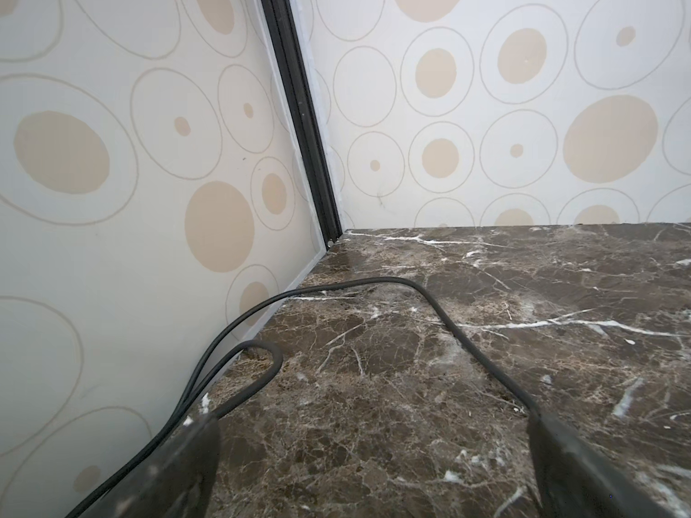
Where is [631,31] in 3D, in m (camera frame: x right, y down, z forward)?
(0.336, -0.250, 0.325)

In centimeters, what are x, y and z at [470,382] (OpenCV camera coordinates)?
(10.2, 9.4, 24.1)

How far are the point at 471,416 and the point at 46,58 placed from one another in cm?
40.4

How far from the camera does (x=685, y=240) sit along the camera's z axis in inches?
12.62

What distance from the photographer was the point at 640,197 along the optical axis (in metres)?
0.39

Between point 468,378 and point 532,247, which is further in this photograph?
point 532,247

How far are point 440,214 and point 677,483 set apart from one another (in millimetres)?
409

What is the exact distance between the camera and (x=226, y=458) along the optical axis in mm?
243

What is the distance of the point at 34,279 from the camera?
0.25 m

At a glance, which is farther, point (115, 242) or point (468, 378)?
point (115, 242)

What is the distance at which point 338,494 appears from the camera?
0.654 ft

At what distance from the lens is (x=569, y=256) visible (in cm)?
34.5

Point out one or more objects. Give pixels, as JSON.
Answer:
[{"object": "black cord", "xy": [460, 333]}]

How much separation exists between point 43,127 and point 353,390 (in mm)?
305

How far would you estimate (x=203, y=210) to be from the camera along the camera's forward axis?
37.5 cm

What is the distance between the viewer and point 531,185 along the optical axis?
0.44m

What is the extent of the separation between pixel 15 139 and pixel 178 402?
254mm

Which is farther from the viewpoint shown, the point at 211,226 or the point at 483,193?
the point at 483,193
